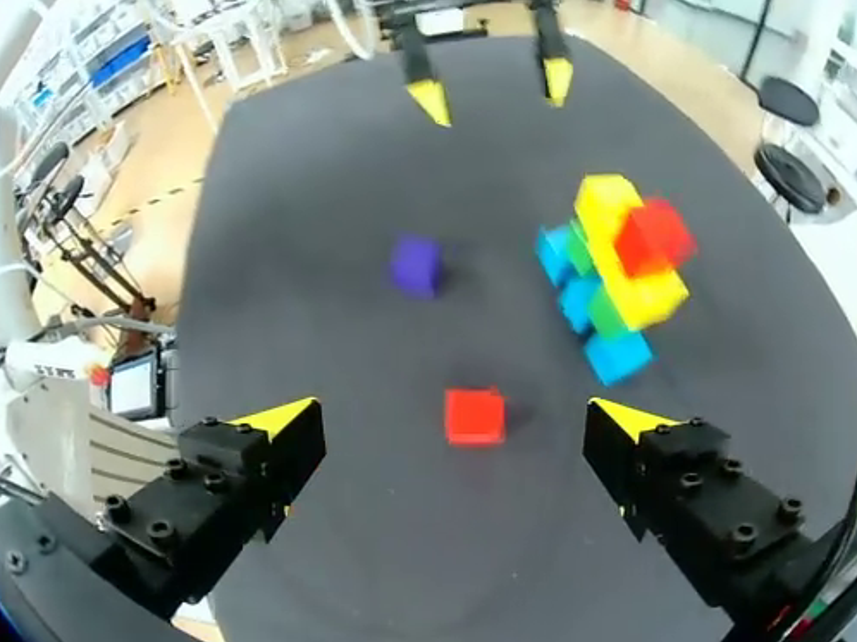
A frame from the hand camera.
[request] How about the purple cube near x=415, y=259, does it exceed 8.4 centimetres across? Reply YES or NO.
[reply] NO
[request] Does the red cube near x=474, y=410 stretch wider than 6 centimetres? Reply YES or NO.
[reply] NO
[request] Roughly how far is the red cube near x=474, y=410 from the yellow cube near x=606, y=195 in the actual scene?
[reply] 15 centimetres
